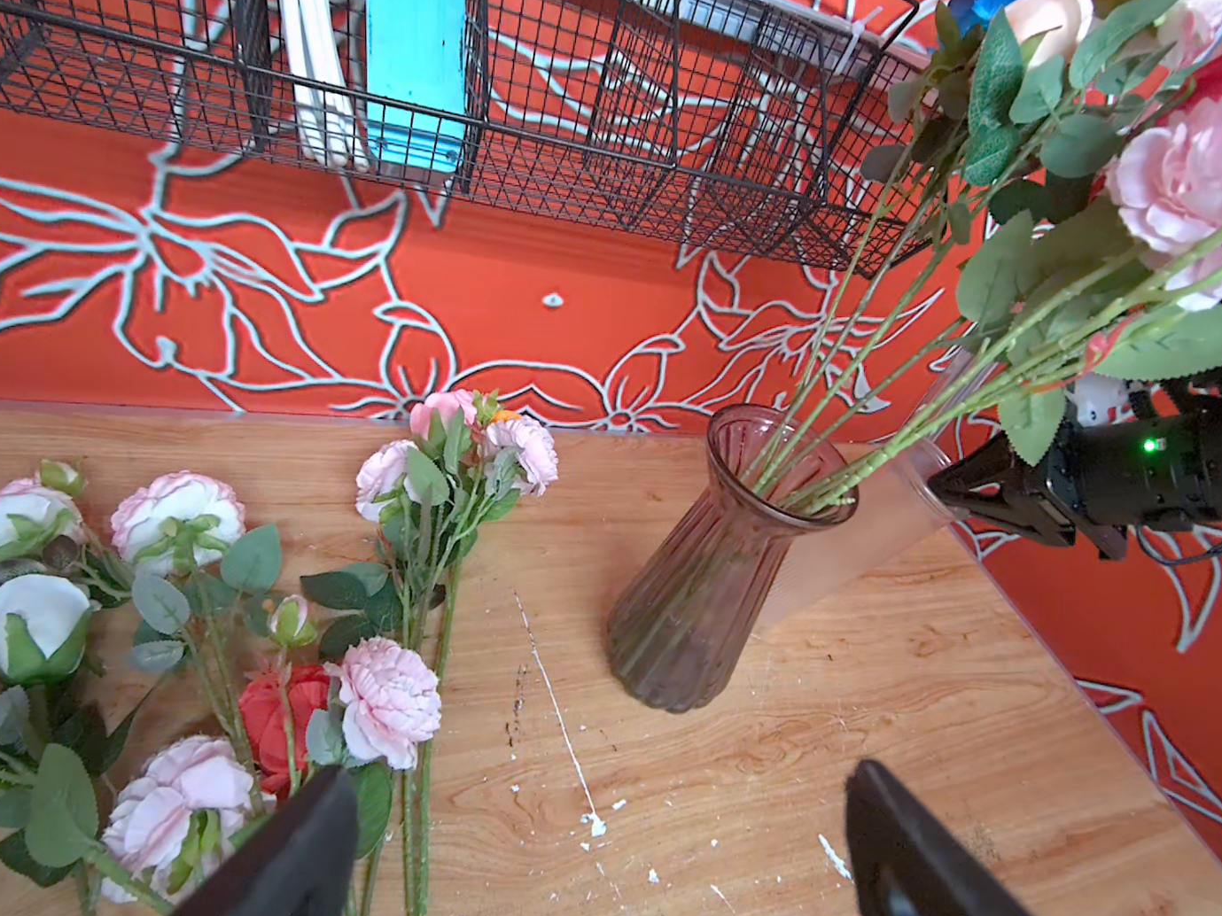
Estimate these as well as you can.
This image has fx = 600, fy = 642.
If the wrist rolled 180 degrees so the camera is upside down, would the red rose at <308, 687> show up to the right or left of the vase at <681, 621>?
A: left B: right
B

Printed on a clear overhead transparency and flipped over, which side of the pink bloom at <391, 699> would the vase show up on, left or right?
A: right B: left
B

